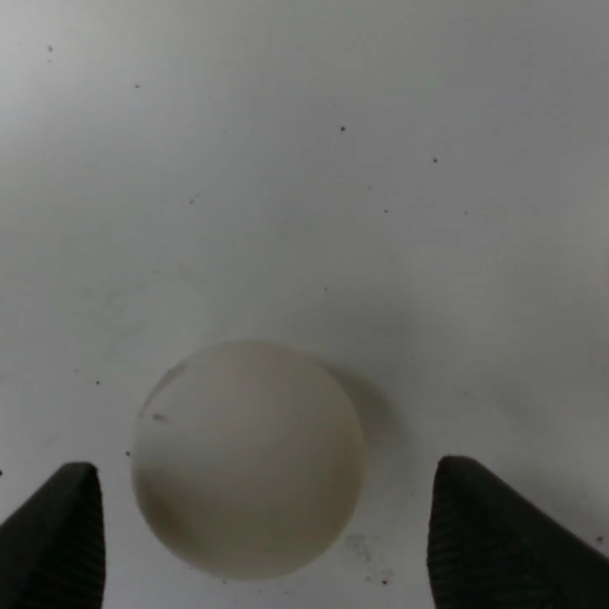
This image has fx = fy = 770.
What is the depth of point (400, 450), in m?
0.15
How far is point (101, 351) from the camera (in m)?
0.16
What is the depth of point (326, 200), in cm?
15.2
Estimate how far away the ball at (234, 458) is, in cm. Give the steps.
Real span ≈ 3.9 cm
Edges: (133, 451), (363, 469)
Span in pixels = √((363 − 133)² + (469 − 451)²) = 231 px
Distance = focal length × real span / span in pixels = 770 × 3.9 / 231 = 13.0 cm
